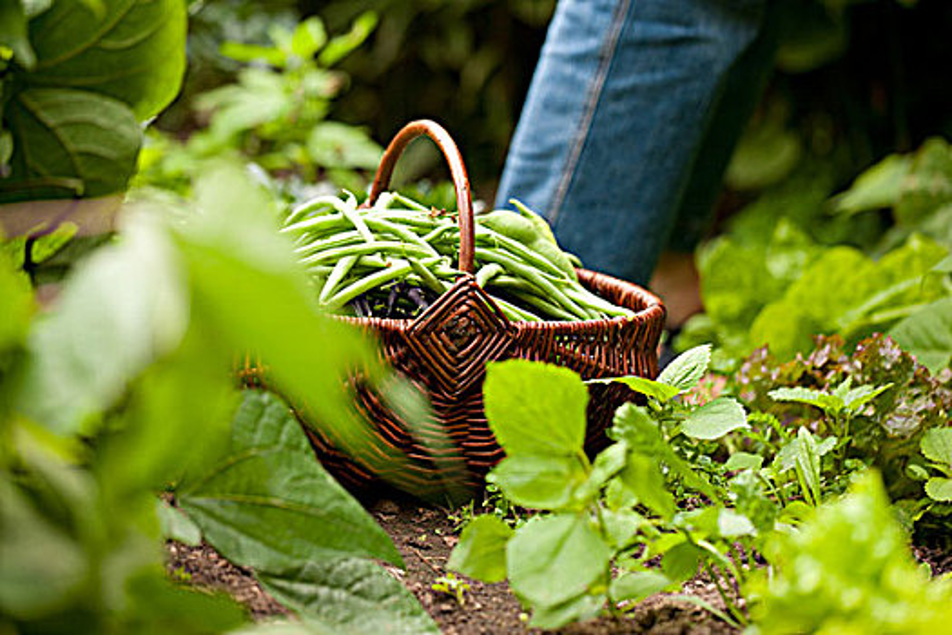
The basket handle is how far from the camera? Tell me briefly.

Roughly 1195 millimeters from the viewpoint.

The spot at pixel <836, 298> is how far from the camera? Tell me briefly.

Roughly 1647 millimeters from the viewpoint.

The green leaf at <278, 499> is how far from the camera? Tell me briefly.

Roughly 898 millimeters from the viewpoint.

